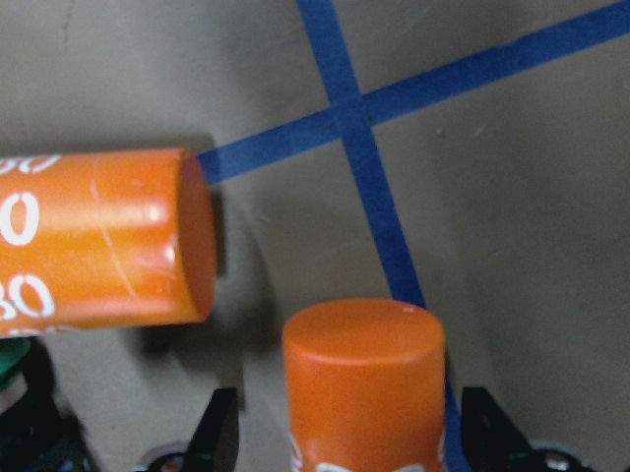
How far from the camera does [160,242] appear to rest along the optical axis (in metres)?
0.100

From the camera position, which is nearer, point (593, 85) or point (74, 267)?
point (74, 267)

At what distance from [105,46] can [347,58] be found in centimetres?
7.1

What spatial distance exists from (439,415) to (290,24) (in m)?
0.119

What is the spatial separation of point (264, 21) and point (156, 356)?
0.112m

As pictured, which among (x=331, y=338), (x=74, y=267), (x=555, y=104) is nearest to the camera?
(x=74, y=267)

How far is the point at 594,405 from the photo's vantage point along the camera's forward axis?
6.57 inches

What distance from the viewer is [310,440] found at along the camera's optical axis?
0.398ft

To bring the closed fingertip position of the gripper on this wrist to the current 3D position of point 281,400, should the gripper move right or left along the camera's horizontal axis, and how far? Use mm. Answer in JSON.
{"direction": "left", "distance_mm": 25}

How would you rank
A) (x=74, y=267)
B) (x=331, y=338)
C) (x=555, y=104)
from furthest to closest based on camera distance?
(x=555, y=104) > (x=331, y=338) > (x=74, y=267)

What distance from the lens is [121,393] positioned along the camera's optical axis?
0.155 m

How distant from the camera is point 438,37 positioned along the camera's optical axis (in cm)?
13.7

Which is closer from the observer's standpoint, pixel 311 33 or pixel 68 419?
pixel 311 33

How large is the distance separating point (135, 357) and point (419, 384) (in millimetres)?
94

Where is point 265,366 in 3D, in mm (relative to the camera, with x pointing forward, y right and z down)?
(156, -18, 45)

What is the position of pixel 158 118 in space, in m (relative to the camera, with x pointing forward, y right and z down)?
(0.137, -0.048, -0.035)

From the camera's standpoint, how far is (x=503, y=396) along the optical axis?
16.4cm

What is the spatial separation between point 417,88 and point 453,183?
0.032 metres

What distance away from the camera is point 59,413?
15.4 cm

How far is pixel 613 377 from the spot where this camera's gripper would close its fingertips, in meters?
0.096

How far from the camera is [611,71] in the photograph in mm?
142

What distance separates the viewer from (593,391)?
0.166 metres

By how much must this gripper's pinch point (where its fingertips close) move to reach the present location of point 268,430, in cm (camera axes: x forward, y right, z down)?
(0.0, -3.0, 1.0)

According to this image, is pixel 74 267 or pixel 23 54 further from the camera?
pixel 23 54

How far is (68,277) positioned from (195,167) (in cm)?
4.2

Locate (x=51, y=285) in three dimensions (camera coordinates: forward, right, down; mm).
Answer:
(100, -59, 11)
